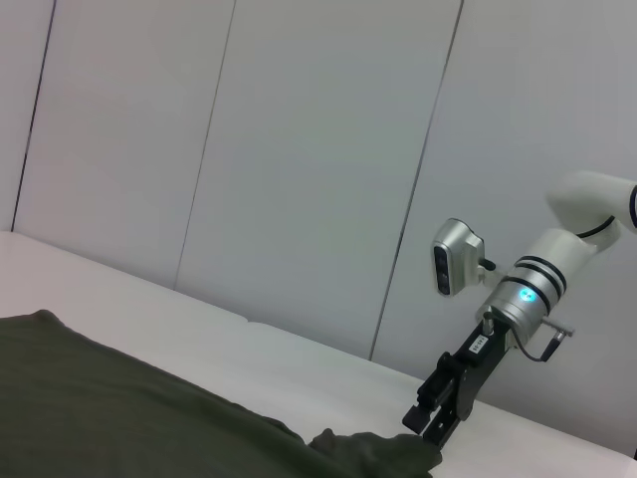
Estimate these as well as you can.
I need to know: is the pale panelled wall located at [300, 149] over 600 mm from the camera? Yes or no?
yes
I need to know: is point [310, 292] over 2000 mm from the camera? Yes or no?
no
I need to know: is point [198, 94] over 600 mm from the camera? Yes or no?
yes
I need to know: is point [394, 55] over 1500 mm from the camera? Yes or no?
no
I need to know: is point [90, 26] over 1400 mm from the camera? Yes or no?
no
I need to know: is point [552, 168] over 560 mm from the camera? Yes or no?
yes
